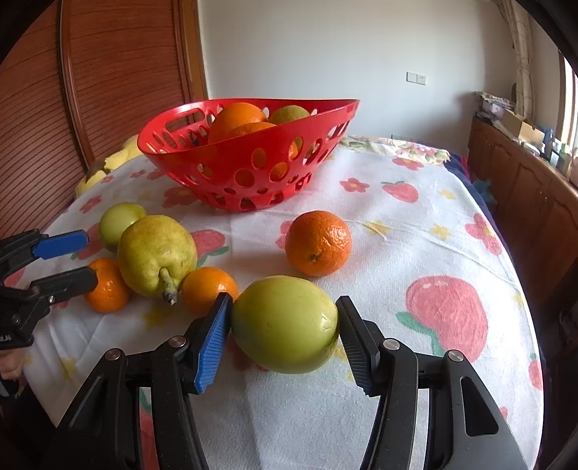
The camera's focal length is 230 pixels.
Q: How far is the surface at (161, 88) located from the surface at (356, 132), in m?
A: 1.605 m
Q: For this photo, is the surface at (289, 406) or the surface at (321, 205) closer to the camera?
A: the surface at (289, 406)
Q: How far back from the lens is the surface at (356, 132), in m?
A: 1.855 m
Q: What is the range offset of the surface at (161, 88) behind the surface at (446, 200), in m?
A: 0.623 m
Q: The surface at (259, 377) and the surface at (395, 293): which is further from the camera?
A: the surface at (395, 293)
Q: Let me check the distance from the surface at (289, 406) to the surface at (446, 200). (Unit: m)
A: 0.276 m
